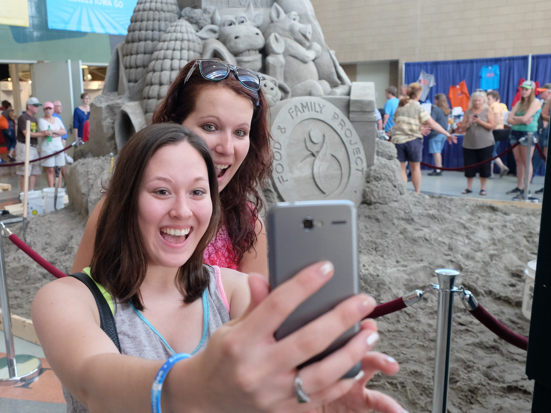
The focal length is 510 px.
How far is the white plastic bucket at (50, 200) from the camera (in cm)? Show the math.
Edge pixels: (48, 187), (48, 212)
Physical size: about 31.8 cm
Size in the image = 212 - 187 = 25 px
Depth = focal length * physical size / size in the image = 510 * 31.8 / 25 = 648.7 cm
